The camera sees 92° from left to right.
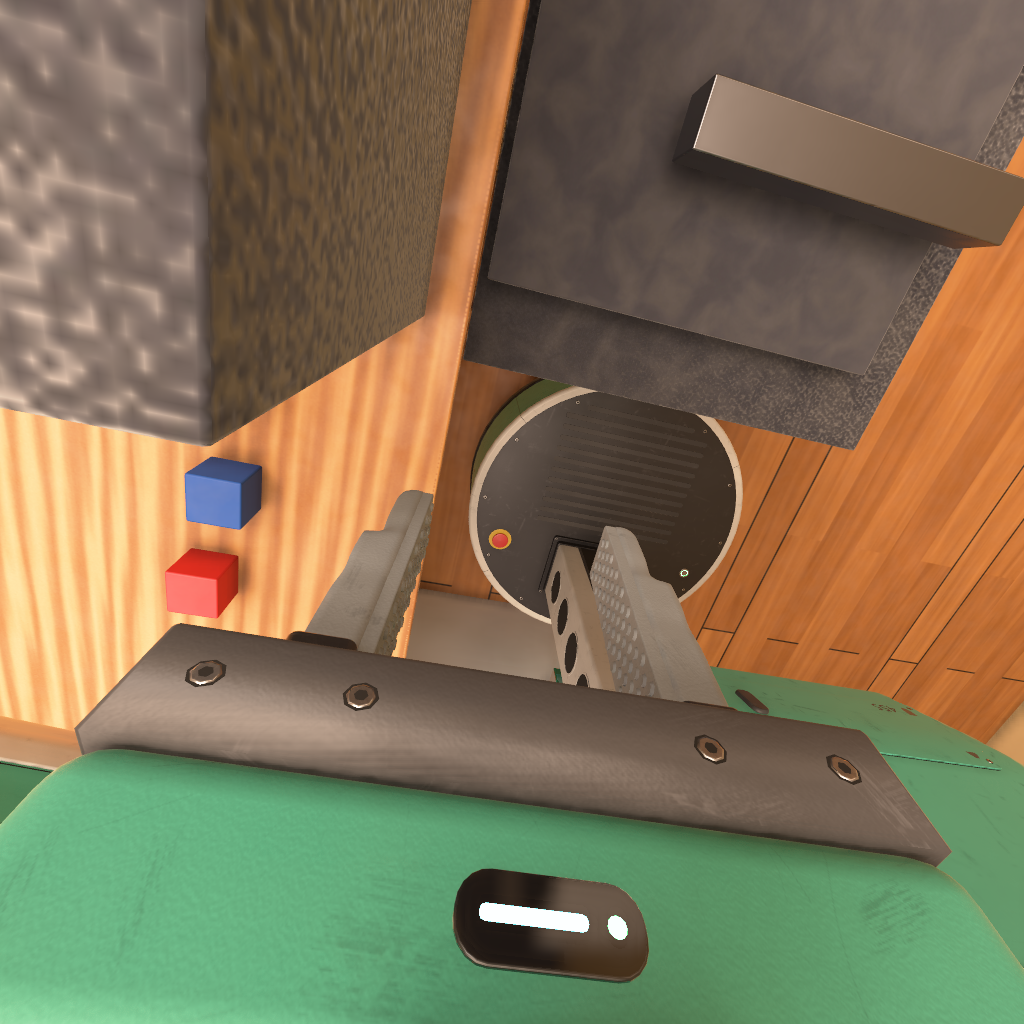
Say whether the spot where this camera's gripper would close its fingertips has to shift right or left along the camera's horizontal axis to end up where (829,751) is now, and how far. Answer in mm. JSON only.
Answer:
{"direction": "right", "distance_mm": 48}

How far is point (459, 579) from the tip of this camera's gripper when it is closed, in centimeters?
125.2

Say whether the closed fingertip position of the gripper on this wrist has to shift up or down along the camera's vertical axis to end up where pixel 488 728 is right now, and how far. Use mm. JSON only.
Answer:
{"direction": "down", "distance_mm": 22}

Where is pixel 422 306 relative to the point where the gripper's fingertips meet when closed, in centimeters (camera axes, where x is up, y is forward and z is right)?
(16.4, 21.3, -6.9)

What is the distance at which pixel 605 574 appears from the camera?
151mm

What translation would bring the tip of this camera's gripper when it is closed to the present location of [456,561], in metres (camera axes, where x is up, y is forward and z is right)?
(-0.129, 1.205, -0.154)

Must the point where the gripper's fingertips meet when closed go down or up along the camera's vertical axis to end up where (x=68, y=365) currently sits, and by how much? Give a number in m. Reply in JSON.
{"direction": "up", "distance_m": 0.032}

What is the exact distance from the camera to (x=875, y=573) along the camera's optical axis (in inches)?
57.41

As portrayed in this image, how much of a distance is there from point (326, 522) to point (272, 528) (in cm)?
5.2

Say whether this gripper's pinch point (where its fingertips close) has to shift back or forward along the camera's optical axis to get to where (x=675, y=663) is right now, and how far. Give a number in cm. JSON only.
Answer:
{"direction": "back", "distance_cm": 5.9}

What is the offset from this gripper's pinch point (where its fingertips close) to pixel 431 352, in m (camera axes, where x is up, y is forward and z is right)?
(0.142, 0.253, -0.069)

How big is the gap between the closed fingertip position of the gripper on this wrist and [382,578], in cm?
6.1

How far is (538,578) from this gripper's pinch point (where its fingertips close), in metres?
0.933

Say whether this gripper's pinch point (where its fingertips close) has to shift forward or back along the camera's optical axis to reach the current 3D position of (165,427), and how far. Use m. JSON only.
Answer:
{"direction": "back", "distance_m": 0.078}

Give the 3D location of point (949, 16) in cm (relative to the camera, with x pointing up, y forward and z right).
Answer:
(43.4, 43.4, 38.4)

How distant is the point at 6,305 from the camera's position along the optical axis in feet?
0.254

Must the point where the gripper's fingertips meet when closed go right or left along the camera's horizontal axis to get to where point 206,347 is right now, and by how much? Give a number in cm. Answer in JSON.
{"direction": "left", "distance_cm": 5.1}

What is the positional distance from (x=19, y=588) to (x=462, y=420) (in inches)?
33.63

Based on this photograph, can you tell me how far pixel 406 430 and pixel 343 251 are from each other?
302 mm

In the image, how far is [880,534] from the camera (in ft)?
4.599
